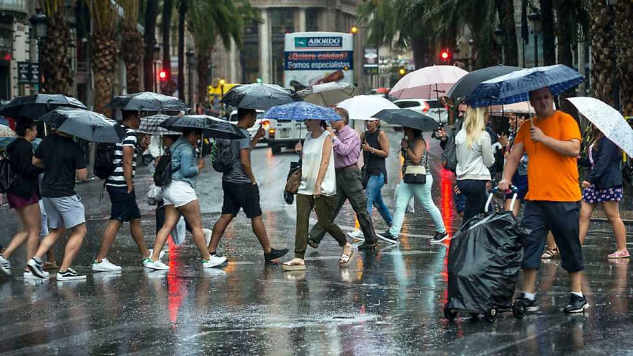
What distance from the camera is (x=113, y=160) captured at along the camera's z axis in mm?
11539

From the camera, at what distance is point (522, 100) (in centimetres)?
905

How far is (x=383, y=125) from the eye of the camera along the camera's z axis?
67.6 m

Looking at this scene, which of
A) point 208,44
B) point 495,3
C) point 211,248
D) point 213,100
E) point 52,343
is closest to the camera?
point 52,343

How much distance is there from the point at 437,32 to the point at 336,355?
37087 millimetres

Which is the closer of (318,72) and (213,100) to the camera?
(318,72)

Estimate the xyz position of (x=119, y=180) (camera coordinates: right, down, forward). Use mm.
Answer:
(-2034, 31, 11586)

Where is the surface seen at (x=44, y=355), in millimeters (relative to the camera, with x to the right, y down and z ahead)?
(-1814, 1184, 7465)

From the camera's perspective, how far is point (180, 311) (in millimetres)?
9062

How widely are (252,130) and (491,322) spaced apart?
99.1 ft

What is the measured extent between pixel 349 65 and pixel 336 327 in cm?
3442

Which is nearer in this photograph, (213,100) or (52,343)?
(52,343)

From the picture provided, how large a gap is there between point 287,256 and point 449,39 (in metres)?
33.4

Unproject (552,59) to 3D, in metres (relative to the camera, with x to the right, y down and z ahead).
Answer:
(5.89, -2.96, 28.02)

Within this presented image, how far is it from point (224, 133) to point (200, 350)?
4366 millimetres

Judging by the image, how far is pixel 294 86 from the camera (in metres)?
39.2

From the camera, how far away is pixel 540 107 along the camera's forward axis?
27.8ft

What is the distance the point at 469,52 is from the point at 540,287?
57438 millimetres

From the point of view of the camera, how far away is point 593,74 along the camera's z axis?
22875 mm

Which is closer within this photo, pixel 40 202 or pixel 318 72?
pixel 40 202

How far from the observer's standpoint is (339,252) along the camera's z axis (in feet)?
42.4

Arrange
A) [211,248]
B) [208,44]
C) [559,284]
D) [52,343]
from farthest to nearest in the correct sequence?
[208,44] > [211,248] > [559,284] > [52,343]

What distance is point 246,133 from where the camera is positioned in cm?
1203
